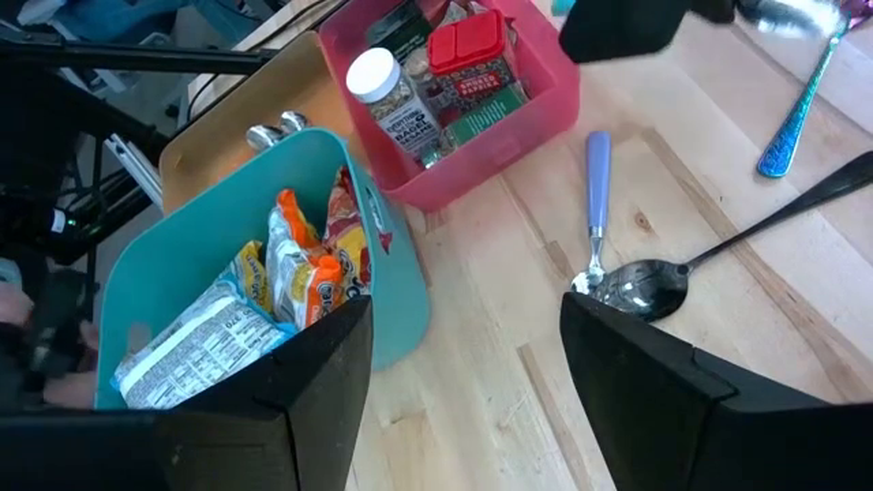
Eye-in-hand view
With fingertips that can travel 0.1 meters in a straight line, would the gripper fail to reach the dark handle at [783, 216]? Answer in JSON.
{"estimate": true}
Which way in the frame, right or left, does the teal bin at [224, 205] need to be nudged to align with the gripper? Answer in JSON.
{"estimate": "right"}
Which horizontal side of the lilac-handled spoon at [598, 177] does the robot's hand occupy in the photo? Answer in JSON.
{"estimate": "left"}
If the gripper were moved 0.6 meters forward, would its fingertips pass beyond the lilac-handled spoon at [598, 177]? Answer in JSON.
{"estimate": true}
